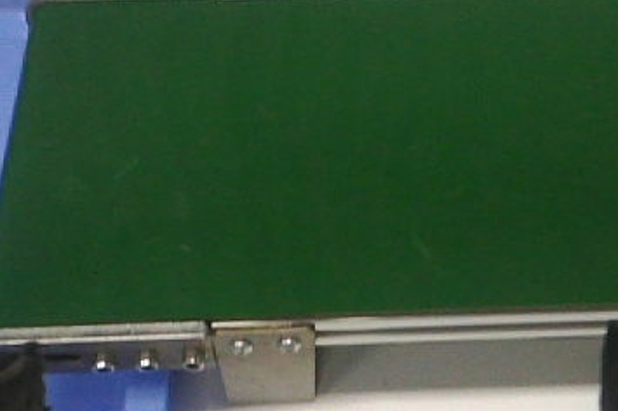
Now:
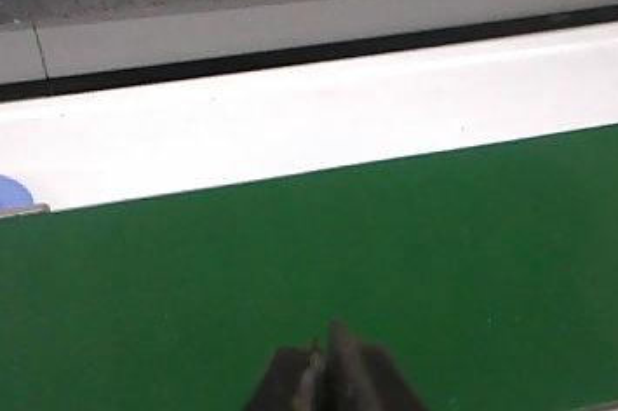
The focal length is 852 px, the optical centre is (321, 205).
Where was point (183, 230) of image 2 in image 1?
[354, 37]
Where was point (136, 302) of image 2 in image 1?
[301, 108]
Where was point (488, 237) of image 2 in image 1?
out of view
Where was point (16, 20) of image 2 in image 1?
out of view
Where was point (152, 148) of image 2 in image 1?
out of view
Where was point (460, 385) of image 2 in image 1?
out of view
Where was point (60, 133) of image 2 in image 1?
out of view
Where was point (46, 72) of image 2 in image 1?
out of view
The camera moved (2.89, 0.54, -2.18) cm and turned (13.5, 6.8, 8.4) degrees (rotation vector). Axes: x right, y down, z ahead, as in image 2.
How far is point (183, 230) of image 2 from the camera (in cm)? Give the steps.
In image 1: (354, 37)
Lens distortion: small
Without the rotation = (354, 37) rotated by (-13.5, -6.8, -8.4) degrees = (243, 244)
Shift in x = 243 - 183 = 60 px
Pixels from centre = 243 - 321 = -78 px
Depth = (focal length × move right - pixels from centre × move ahead) / shift = (852 × 2.89 - (-78) × (-2.18)) / 60 = (2462.28 - 170.04) / 60 = 2292.24 / 60 = 38.2 cm
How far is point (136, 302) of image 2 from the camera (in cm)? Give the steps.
In image 1: (301, 108)
Lens distortion: small
Without the rotation = (301, 108) rotated by (-13.5, -6.8, -8.4) degrees = (200, 321)
Shift in x = 200 - 136 = 64 px
Pixels from centre = 200 - 321 = -121 px
Depth = (focal length × move right - pixels from centre × move ahead) / shift = (852 × 2.89 - (-121) × (-2.18)) / 64 = (2462.28 - 263.78) / 64 = 2198.5 / 64 = 34.4 cm
